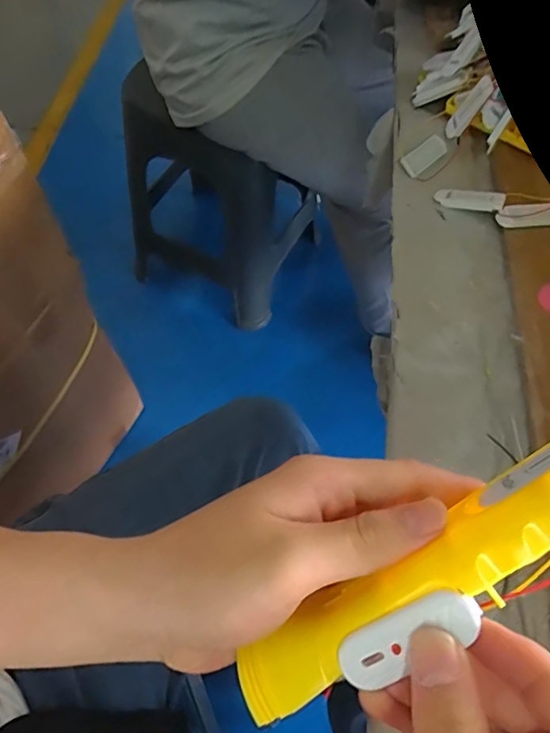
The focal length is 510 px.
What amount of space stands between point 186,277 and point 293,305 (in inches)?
14.94

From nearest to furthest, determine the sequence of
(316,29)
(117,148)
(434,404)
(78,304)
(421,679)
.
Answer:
(421,679) < (434,404) < (78,304) < (316,29) < (117,148)

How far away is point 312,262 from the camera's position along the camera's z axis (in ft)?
5.02

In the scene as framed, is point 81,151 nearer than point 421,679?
No

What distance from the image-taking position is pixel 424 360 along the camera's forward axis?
14.50 inches

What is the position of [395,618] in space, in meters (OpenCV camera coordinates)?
(0.039, 0.082, 0.165)

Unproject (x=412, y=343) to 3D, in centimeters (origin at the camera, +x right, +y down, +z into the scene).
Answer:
(10.1, -1.7, 37.2)

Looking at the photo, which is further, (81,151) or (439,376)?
(81,151)

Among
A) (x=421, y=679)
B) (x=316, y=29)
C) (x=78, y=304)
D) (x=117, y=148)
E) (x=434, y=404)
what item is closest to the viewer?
(x=421, y=679)

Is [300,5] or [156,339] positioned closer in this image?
[300,5]

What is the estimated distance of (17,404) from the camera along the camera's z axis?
0.67 meters

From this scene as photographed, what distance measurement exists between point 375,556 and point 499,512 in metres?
0.04

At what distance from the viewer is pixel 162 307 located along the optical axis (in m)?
1.42

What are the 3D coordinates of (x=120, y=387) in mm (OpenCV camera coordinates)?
(-284, 39, 929)

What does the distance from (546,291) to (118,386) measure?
0.73 meters

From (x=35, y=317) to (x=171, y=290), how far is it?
0.78m

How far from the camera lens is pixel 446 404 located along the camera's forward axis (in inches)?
14.04

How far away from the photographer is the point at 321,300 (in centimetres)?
157.0

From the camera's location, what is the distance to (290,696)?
0.566 ft

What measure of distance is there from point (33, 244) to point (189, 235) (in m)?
0.71

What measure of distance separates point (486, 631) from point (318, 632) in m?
0.06

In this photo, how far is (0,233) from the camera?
21.29 inches

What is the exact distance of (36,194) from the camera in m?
0.57
